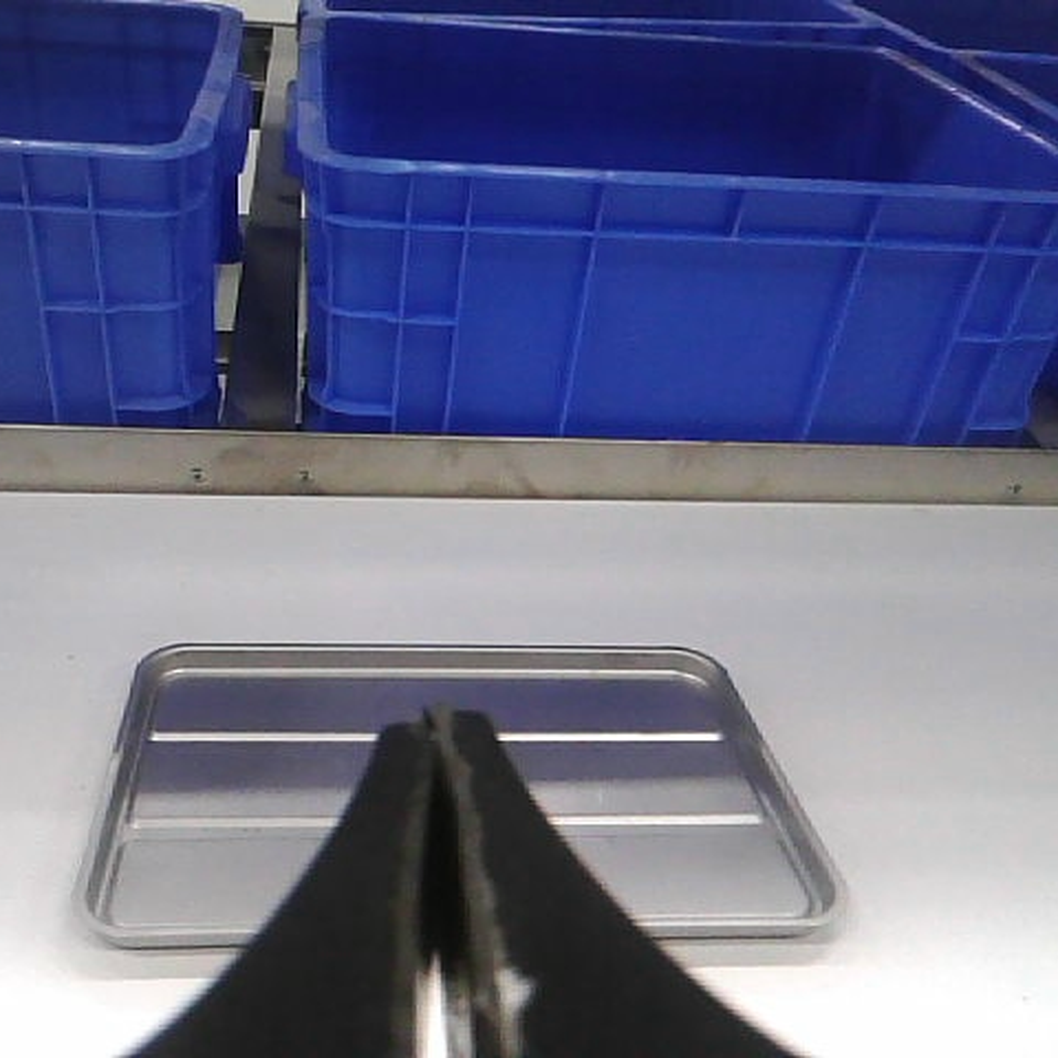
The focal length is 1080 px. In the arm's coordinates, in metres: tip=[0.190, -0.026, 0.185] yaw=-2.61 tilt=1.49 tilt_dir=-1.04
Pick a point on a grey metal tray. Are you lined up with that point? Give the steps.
Grey metal tray: at (272, 823)
Where the gripper would land if lowered straight down: below the image
Offset right in the image: about -0.049 m
Offset up in the image: about 0.190 m
Image right, in the arm's axes = (cos(yaw), sin(yaw)) = (cos(-2.61), sin(-2.61)) = (-0.862, -0.507)
Image up, in the arm's axes = (-sin(yaw), cos(yaw)) = (0.507, -0.862)
Move = offset right * image right + offset up * image up = -0.049 * (-0.862, -0.507) + 0.190 * (0.507, -0.862) = (0.139, -0.139) m
New position = tip + move = (0.190, -0.026) + (0.139, -0.139) = (0.329, -0.165) m
Length of the move = sqrt(0.139^2 + (-0.139)^2) = 0.197 m
Lined up (within 0.02 m)? 0.197 >= 0.02, so no
